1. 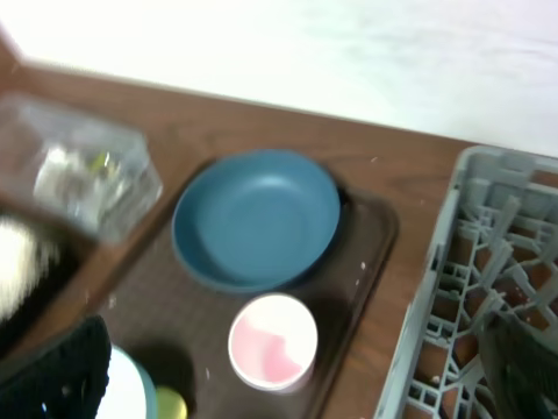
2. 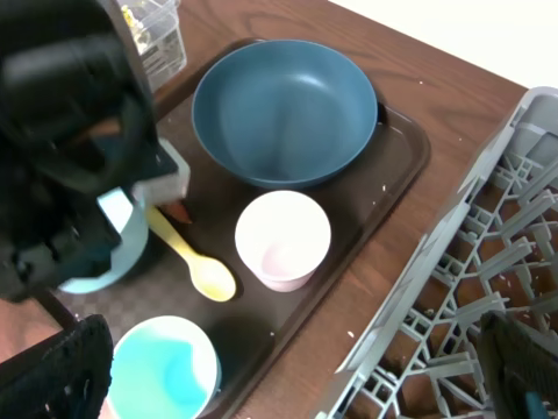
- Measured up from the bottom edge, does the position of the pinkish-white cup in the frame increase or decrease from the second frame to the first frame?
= decrease
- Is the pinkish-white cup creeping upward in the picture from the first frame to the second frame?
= yes
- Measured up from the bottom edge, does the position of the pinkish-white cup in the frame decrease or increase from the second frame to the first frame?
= decrease
